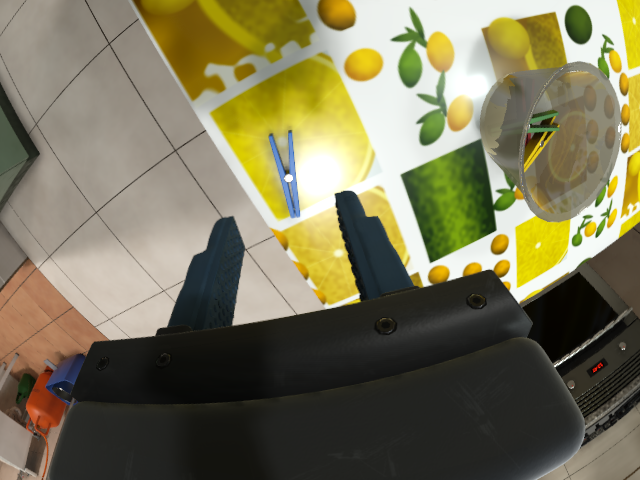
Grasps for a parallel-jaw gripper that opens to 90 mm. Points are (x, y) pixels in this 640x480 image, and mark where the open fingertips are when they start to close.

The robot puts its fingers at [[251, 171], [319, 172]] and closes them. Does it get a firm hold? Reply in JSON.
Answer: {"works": true}

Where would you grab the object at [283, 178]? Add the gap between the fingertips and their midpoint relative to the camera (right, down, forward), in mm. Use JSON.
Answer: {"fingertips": [[266, 176], [309, 172]], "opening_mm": 35, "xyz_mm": [-26, -53, 241]}

